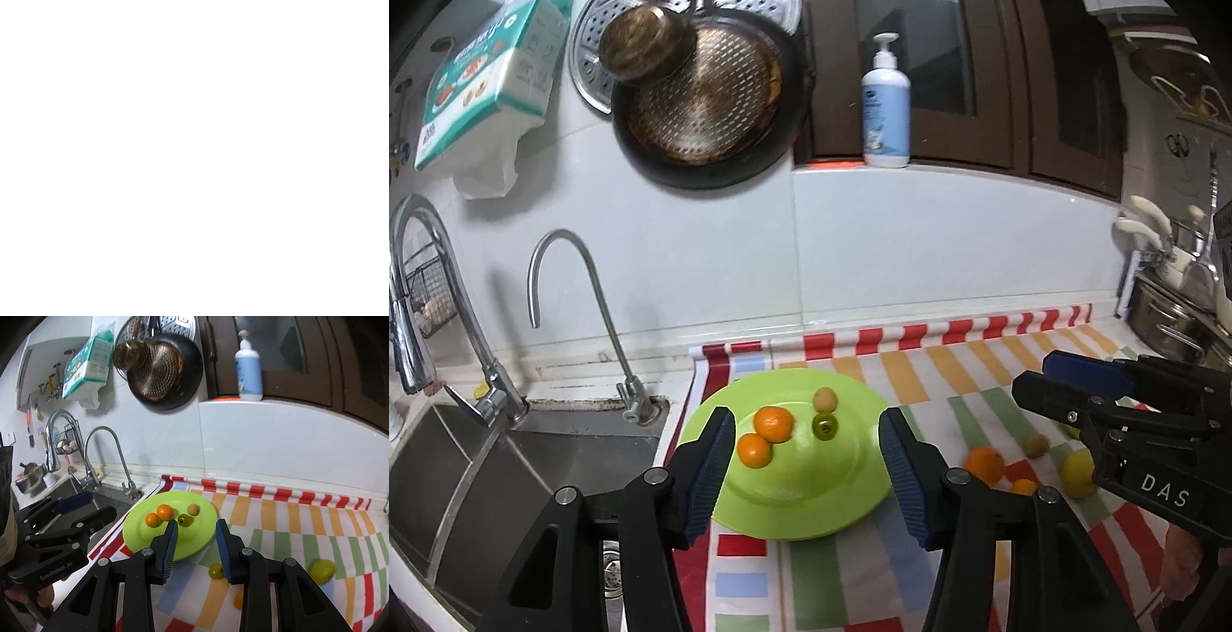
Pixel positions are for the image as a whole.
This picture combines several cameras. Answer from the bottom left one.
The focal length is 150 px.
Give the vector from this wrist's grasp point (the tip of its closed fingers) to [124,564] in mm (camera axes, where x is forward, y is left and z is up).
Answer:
(-60, 42, -9)

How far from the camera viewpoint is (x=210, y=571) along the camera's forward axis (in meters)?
0.213

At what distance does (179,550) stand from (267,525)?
7.80 inches

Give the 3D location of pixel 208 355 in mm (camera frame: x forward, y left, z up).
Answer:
(292, -32, 345)

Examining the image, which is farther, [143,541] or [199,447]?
[199,447]

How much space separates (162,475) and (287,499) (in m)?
0.385

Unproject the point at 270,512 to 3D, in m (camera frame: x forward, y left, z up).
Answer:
(0.333, -0.181, -0.072)

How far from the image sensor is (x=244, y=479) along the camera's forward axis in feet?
1.298

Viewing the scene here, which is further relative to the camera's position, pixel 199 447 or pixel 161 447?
pixel 161 447

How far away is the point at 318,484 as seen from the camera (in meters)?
0.311

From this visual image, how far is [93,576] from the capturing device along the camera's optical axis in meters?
0.051

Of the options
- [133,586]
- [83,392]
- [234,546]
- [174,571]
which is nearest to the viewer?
[133,586]

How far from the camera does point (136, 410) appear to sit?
404 mm

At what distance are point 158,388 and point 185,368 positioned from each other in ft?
0.272

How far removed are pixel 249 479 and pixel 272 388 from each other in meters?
0.259

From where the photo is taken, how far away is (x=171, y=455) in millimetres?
451

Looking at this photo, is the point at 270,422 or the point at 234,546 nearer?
the point at 234,546

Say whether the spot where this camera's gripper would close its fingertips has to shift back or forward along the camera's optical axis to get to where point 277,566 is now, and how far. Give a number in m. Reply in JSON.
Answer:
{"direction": "back", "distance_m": 0.063}

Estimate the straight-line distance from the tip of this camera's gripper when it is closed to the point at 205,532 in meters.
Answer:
0.175

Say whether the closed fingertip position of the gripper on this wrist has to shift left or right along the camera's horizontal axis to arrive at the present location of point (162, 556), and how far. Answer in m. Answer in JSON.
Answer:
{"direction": "left", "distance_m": 0.020}

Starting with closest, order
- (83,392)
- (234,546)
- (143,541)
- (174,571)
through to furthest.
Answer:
(234,546), (174,571), (143,541), (83,392)

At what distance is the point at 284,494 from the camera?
342mm

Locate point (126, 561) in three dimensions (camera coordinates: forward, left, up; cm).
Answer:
(7.1, 4.0, -4.5)

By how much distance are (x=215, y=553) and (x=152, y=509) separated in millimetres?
203

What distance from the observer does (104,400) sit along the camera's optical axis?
0.423m

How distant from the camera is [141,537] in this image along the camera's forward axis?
299 mm

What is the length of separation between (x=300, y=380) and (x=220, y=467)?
1.130 ft
